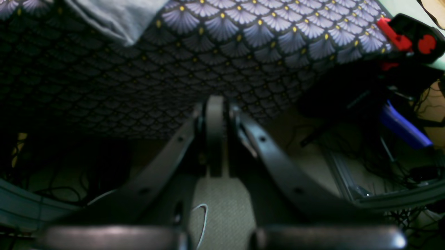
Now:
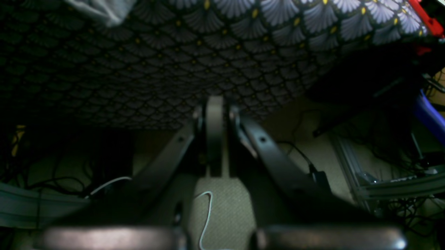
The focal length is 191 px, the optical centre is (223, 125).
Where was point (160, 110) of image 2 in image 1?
[159, 121]
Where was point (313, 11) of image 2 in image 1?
[285, 37]
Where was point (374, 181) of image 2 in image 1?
[367, 194]
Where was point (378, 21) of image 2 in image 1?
[339, 44]
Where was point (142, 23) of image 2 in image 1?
[149, 44]
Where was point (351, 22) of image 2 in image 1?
[317, 45]
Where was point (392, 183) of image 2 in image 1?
[385, 195]
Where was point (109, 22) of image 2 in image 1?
[126, 43]
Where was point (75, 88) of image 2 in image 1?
[83, 98]
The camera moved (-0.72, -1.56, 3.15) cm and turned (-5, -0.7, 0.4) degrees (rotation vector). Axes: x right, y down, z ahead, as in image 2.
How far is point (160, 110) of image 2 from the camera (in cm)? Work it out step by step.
Same point in image 1: (159, 121)
Lens distortion: small
Without the rotation = (159, 121) rotated by (5, 0.7, -0.4) degrees = (161, 105)
Parallax in y = 105 - 110 = -5 px, too small to triangulate
Depth by eye ≈ 39.9 cm
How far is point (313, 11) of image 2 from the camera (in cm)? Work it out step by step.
Same point in image 1: (285, 37)
Lens distortion: small
Without the rotation = (285, 37) rotated by (5, 0.7, -0.4) degrees = (290, 15)
Parallax in x = 290 - 313 = -23 px
Pixels from centre = 290 - 223 = 67 px
Depth = (focal length · move right - pixels from centre · move ahead) / parallax = (191 · (-0.72) - 67 · 3.15) / (-23) = (-137.52 - 211.05) / (-23) = -348.57 / (-23) = 15.2 cm
